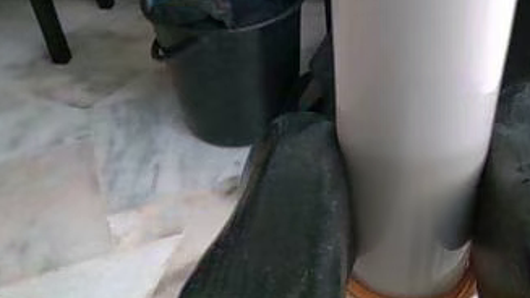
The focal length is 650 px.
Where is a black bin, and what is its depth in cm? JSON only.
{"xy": [235, 73], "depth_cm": 105.7}
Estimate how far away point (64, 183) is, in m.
1.090
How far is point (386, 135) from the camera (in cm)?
7.9
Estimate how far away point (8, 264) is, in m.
0.961
